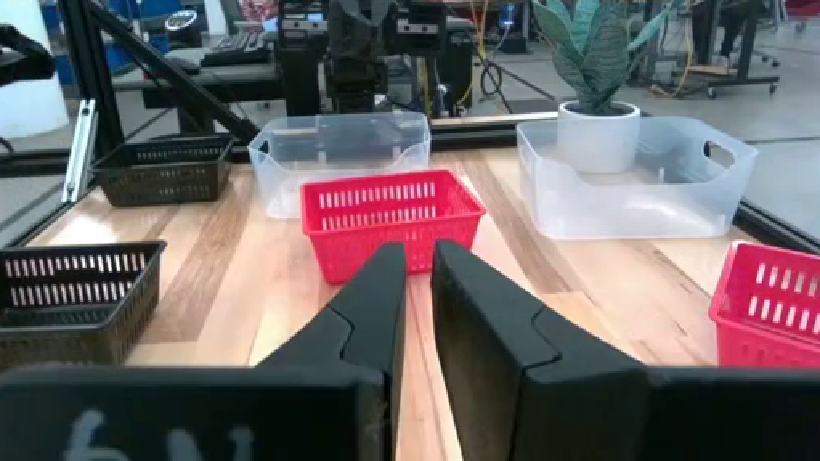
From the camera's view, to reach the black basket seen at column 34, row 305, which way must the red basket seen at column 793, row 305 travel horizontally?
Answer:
left
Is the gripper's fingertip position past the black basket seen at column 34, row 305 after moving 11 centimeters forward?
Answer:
Nope
